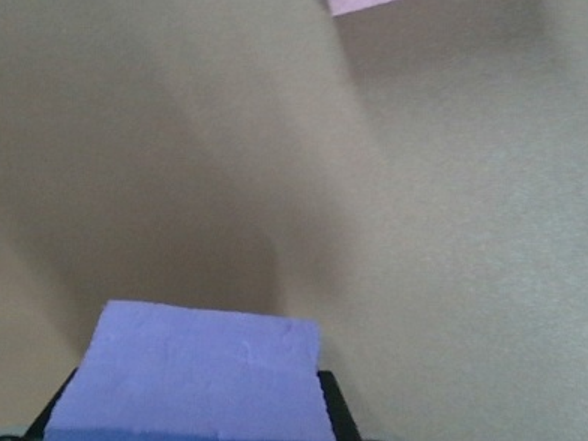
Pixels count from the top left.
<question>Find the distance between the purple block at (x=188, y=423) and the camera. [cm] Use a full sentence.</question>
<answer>In camera coordinates, the purple block at (x=188, y=423) has a depth of 12.2 cm.</answer>
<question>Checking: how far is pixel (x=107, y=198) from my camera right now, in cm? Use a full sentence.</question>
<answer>In camera coordinates, pixel (x=107, y=198) has a depth of 19.8 cm.</answer>
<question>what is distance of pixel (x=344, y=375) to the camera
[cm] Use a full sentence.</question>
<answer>The distance from the camera to pixel (x=344, y=375) is 20.4 cm.</answer>
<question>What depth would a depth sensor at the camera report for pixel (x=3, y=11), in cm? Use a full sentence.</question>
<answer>The estimated depth of pixel (x=3, y=11) from the camera is 18.7 cm.</answer>
